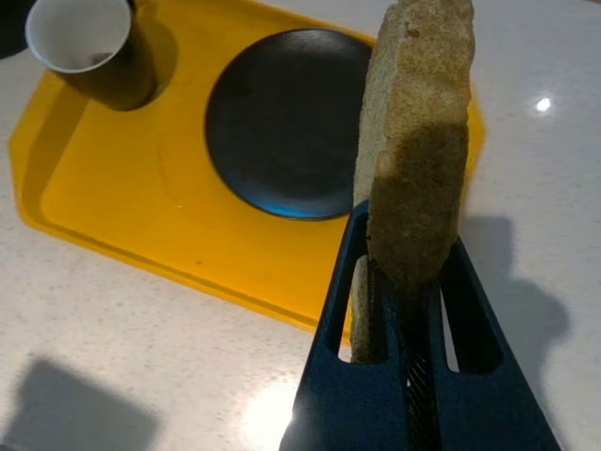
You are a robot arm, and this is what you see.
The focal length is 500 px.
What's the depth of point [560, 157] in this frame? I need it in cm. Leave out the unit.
48.3
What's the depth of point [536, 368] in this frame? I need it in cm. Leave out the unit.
43.9
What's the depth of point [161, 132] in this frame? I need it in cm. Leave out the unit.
52.8
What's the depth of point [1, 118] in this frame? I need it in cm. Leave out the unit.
55.3
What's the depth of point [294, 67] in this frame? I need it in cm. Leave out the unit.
51.5
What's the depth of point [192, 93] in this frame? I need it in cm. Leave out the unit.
53.3
